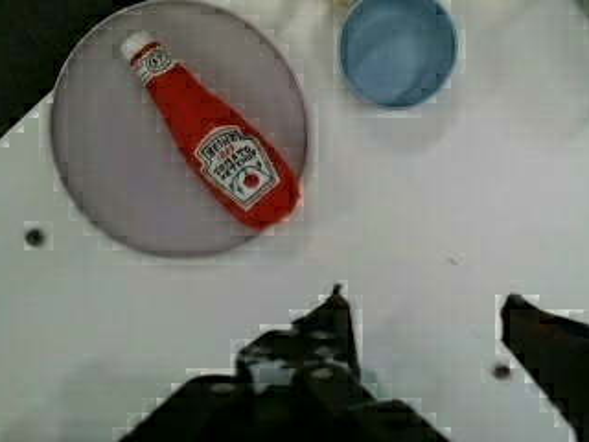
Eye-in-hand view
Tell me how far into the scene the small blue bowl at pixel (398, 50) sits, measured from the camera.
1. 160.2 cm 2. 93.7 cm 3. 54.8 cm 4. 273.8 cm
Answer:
3.
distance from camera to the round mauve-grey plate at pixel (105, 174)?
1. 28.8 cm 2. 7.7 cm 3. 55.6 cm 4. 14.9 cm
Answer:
3.
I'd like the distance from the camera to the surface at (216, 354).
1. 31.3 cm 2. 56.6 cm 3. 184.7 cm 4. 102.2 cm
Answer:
2.
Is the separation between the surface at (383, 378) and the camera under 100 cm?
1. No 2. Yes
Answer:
2.
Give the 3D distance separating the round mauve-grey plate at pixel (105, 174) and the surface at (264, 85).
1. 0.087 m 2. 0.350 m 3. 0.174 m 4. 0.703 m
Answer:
3.
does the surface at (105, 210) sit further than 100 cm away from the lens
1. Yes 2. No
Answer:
2.
